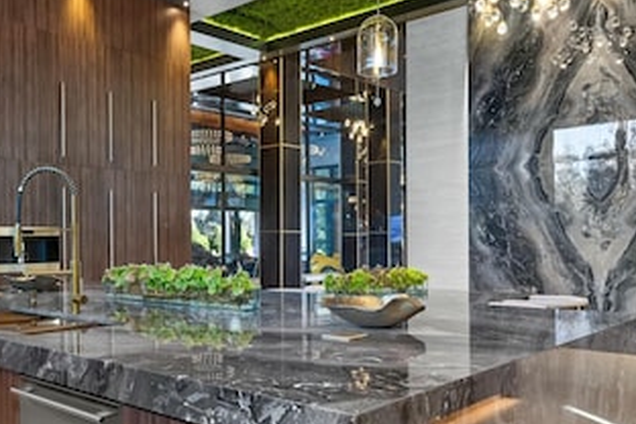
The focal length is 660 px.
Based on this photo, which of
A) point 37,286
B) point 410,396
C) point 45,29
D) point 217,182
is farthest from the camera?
point 217,182

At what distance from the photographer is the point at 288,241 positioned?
368 inches

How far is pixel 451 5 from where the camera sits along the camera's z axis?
7526 millimetres

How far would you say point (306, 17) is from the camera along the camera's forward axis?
8.21 meters

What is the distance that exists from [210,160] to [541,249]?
4525 mm

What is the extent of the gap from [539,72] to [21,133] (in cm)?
522

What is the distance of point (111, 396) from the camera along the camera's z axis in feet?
4.71

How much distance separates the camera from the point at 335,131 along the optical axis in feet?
31.0

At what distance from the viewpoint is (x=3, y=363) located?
1.77 m

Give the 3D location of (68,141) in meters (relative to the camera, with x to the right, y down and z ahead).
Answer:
(-2.20, -0.62, 5.68)

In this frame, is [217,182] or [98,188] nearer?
[98,188]

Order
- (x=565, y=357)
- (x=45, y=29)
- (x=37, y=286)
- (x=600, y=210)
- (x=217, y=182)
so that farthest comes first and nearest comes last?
(x=217, y=182), (x=600, y=210), (x=45, y=29), (x=37, y=286), (x=565, y=357)

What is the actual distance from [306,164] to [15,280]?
6.92 metres

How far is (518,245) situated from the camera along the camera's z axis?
732 cm

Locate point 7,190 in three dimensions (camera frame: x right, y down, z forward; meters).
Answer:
(-2.52, -0.17, 5.18)

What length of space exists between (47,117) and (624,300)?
5.67 metres

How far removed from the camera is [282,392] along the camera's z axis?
117 cm

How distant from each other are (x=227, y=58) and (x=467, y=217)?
13.1 ft

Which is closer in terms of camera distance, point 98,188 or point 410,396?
point 410,396

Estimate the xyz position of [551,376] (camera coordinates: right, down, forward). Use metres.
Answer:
(0.57, 0.40, 1.68)

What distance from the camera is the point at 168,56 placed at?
6649mm

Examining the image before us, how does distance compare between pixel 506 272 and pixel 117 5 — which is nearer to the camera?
pixel 117 5

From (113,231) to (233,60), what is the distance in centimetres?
394
